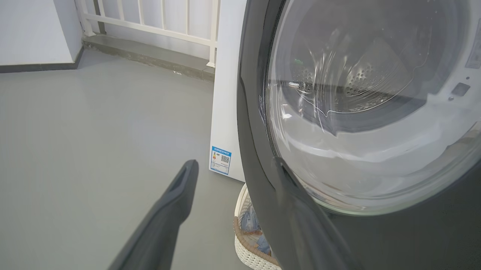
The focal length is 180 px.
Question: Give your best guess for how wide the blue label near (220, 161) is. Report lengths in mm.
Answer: 63

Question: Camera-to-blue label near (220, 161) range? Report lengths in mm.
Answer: 574

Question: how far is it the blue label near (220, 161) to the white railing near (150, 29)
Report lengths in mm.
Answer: 1080

